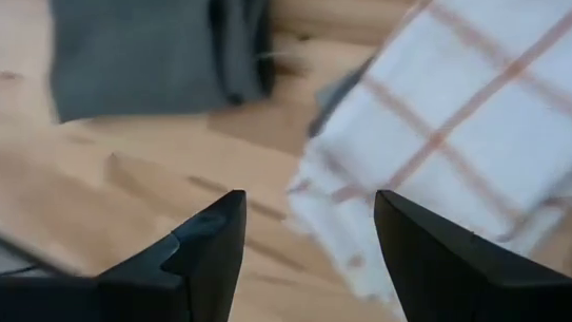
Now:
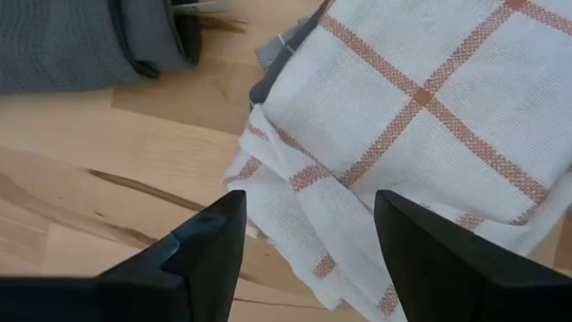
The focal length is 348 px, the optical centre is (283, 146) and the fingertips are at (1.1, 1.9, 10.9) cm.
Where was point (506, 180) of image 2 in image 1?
[495, 205]
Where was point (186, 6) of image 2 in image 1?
[265, 54]
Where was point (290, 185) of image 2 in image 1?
[332, 199]
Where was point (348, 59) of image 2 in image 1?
[381, 108]
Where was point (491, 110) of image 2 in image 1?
[487, 153]
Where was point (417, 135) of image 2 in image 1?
[432, 168]
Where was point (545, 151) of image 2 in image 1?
[525, 185]
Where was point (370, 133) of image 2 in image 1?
[396, 164]
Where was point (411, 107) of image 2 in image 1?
[427, 147]
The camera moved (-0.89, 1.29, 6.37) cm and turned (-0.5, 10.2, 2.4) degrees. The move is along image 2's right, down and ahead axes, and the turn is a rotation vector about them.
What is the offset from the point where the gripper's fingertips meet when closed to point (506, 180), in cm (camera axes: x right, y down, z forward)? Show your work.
Same point in image 1: (495, 205)
Lens distortion: small
With the camera's turn undone = (495, 205) rotated by (0.5, -10.2, -2.4) degrees = (419, 190)
Disparity in x = 419 - 506 = -87 px
Pixels from centre = 419 - 283 = 136 px
Depth = (focal length · move right - pixels from centre · move ahead) / disparity = (348 · (-0.89) - 136 · 6.37) / (-87) = (-309.72 - 866.32) / (-87) = -1176.04 / (-87) = 13.5 cm
Right of the camera = (x - centre x) · depth / focal length = (506 - 283) · 13.5 / 348 = 8.7 cm
Down from the camera = (y - centre y) · depth / focal length = (180 - 146) · 13.5 / 348 = 1.3 cm
Offset = (right, down, depth) - fingertips = (8.7, 1.3, 13.5) - (1.1, 1.9, 10.9) = (7.6, -0.6, 2.6) cm
Between the fingers? no
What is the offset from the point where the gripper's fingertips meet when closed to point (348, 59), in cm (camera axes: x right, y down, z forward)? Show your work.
Same point in image 1: (381, 108)
Lens distortion: small
With the camera's turn undone = (381, 108) rotated by (0.5, -10.2, -2.4) degrees = (315, 104)
Disparity in y = 104 - 59 = 45 px
Pixels from centre = 104 - 146 = -42 px
Depth = (focal length · move down - pixels from centre · move ahead) / disparity = (348 · 1.29 - (-42) · 6.37) / 45 = (448.92 - (-267.54)) / 45 = 716.46 / 45 = 15.9 cm
Right of the camera = (x - centre x) · depth / focal length = (348 - 283) · 15.9 / 348 = 3.0 cm
Down from the camera = (y - centre y) · depth / focal length = (59 - 146) · 15.9 / 348 = -4.0 cm
Offset = (right, down, depth) - fingertips = (3.0, -4.0, 15.9) - (1.1, 1.9, 10.9) = (1.9, -5.9, 5.0) cm
Between the fingers? no
